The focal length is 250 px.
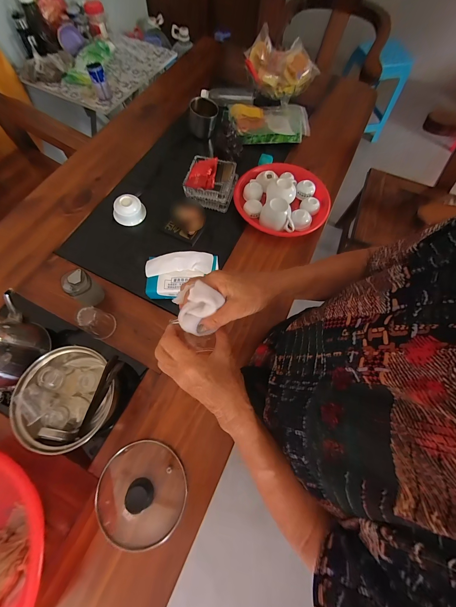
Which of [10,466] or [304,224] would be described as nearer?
[10,466]

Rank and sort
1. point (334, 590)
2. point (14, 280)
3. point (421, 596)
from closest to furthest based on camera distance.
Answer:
point (421, 596) < point (334, 590) < point (14, 280)

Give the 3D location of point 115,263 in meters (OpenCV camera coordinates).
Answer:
(-0.284, -0.105, 0.601)

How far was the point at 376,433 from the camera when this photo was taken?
204 mm

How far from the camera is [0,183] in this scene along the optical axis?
1.036m

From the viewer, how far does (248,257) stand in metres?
0.636

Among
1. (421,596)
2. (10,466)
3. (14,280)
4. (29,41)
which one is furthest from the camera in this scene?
(29,41)

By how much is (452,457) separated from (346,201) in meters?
1.599

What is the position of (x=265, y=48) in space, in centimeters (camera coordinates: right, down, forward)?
(11.8, -82.9, 75.4)

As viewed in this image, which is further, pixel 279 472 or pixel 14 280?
pixel 14 280

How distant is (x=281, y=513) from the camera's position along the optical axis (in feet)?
0.910

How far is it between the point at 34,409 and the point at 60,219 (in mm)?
464

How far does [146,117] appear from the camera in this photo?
30.02 inches

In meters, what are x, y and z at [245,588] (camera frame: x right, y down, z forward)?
(0.076, 1.317, 1.225)

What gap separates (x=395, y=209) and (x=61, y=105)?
1.982m

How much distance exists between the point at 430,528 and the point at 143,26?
2.410 m

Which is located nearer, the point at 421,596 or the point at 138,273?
the point at 421,596

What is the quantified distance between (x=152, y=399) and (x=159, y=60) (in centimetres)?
156.7

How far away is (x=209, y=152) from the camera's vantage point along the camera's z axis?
81.5 centimetres

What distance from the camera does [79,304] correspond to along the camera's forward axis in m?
0.539

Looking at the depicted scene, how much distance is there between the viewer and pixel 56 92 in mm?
1033

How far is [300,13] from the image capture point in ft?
3.929

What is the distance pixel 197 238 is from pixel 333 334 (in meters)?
0.450
